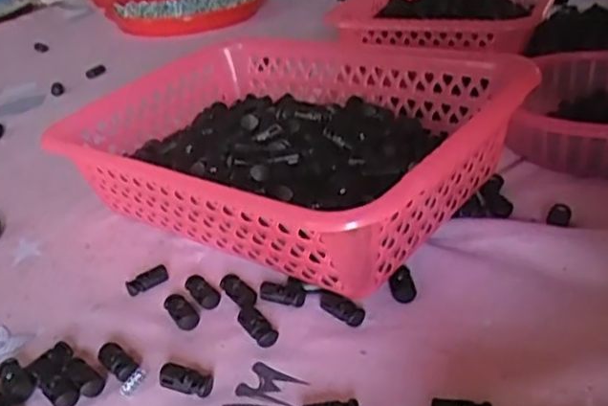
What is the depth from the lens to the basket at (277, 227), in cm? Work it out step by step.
Opposite edges: (41, 138), (495, 170)
True size across the line of sight ~ 32.8 cm
Apparent size = sqrt((495 - 41)**2 + (170 - 138)**2) = 455 px
Focal length ~ 690 px
Depth = focal length * true size / apparent size = 690 * 32.8 / 455 = 49.7 cm
